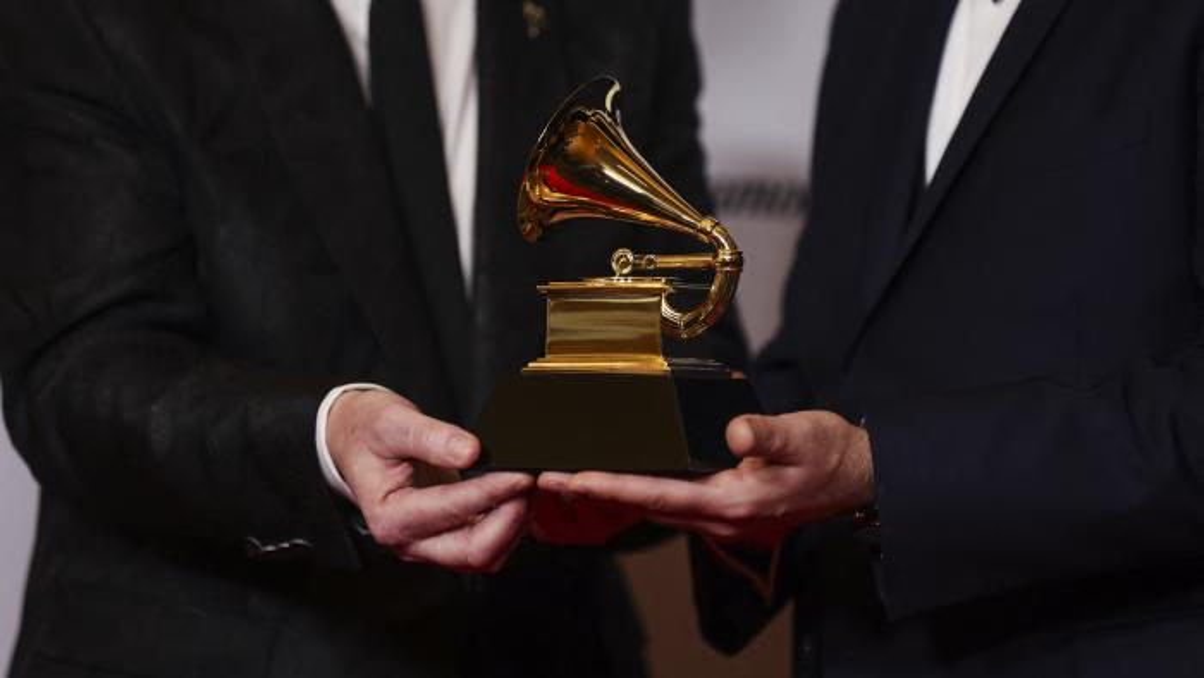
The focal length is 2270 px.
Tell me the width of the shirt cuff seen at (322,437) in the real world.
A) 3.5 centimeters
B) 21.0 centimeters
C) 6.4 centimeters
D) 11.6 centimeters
C
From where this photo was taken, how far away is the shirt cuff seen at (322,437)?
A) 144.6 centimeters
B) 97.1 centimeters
A
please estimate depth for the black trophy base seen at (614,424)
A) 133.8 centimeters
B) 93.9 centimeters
A
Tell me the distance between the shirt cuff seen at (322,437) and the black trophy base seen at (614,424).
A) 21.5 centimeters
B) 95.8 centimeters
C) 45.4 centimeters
A
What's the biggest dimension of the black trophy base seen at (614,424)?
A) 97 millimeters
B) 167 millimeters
B
